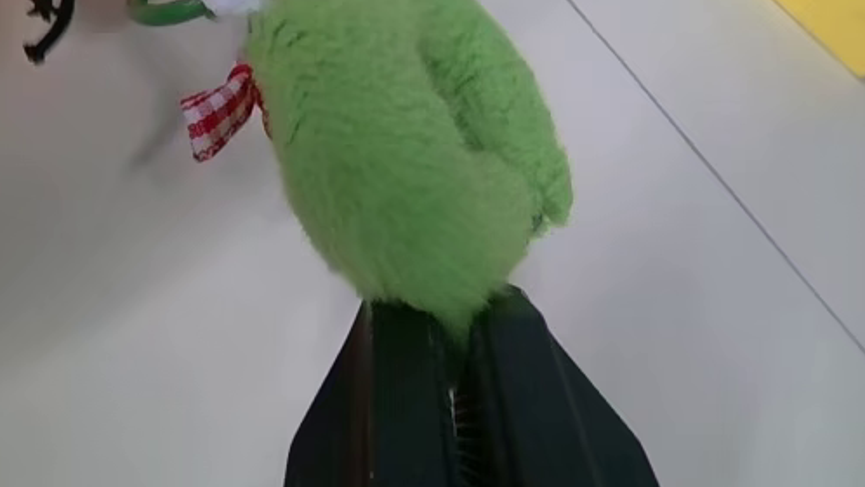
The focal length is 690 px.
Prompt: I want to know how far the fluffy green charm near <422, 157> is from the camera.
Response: 3.2 in

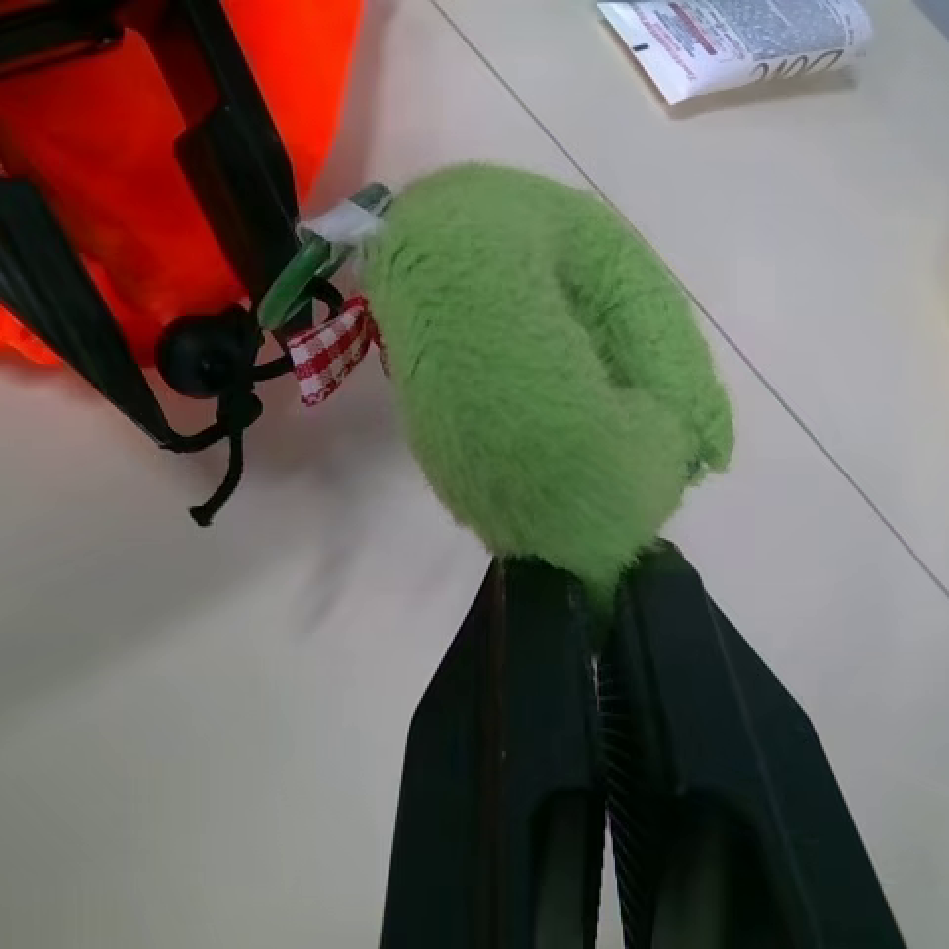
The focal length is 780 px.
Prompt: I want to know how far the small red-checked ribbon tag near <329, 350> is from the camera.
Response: 5.4 in

